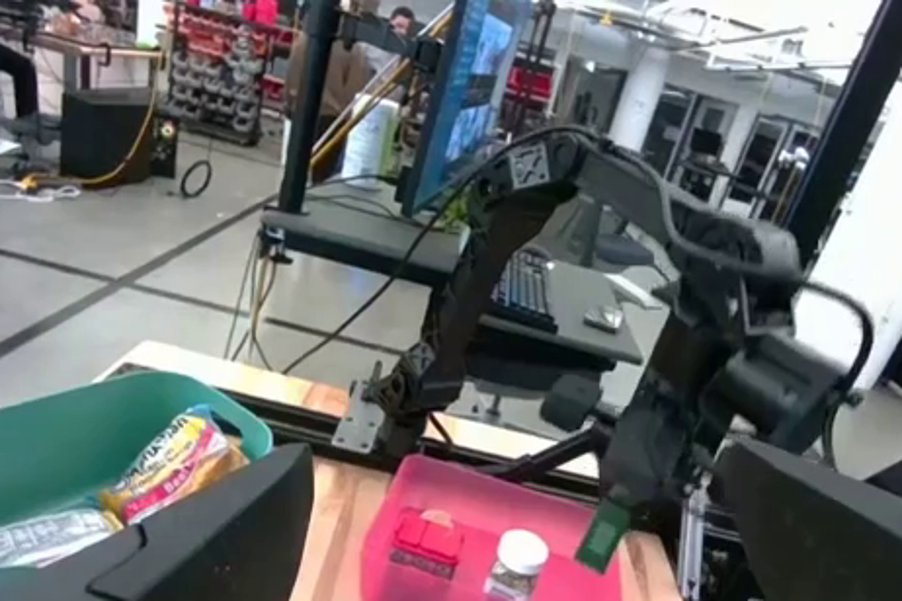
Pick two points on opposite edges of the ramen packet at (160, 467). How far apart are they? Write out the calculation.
Physical size ≈ 13.0 cm
Edges: (100, 501), (223, 433)
Apparent size = √((223 - 100)² + (501 - 433)²) = 141 px
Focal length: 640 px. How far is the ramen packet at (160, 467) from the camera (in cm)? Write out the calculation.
Distance from the camera = focal length · physical size / apparent size = 640 · 13.0 / 141 = 59.0 cm
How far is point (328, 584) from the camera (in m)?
0.617
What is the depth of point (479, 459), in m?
0.852
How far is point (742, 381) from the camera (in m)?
0.436
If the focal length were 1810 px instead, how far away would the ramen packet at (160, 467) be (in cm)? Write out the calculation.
Distance from the camera = focal length · physical size / apparent size = 1810 · 13.0 / 141 = 166.9 cm
